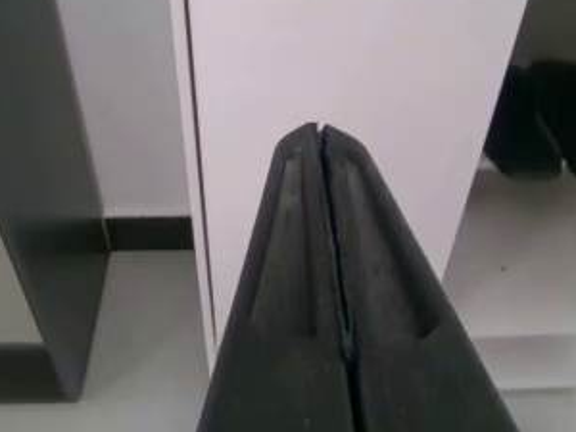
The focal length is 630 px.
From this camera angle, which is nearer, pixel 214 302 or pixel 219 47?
pixel 219 47

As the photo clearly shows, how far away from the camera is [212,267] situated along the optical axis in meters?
0.620

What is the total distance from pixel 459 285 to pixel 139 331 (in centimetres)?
44.2

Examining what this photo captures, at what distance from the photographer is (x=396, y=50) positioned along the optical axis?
1.502 ft

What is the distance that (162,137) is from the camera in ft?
2.840

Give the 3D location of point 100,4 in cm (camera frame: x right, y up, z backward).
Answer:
(-21.9, 24.5, -71.4)

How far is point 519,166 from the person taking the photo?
2.055 feet

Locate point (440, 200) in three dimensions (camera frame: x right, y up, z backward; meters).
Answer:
(0.137, 0.014, -0.584)

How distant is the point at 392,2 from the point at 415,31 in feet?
0.099

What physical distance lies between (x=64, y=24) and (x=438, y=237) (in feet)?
1.596

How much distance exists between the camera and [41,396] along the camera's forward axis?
811 millimetres

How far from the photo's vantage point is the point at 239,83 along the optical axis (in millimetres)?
464

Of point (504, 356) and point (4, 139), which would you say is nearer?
point (4, 139)

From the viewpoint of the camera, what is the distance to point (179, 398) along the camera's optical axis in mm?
841

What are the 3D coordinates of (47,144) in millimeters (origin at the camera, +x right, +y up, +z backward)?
(-265, 77, -680)

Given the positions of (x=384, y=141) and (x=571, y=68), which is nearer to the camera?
(x=384, y=141)

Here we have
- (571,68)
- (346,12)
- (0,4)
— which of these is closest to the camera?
(346,12)

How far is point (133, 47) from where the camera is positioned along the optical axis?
75.6cm

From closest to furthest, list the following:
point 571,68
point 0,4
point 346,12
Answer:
point 346,12 < point 0,4 < point 571,68

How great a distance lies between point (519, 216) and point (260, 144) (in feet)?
1.649

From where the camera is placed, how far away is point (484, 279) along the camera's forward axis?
0.813 meters

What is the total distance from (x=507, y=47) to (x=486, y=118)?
0.222 ft

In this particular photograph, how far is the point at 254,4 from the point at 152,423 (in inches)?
23.20
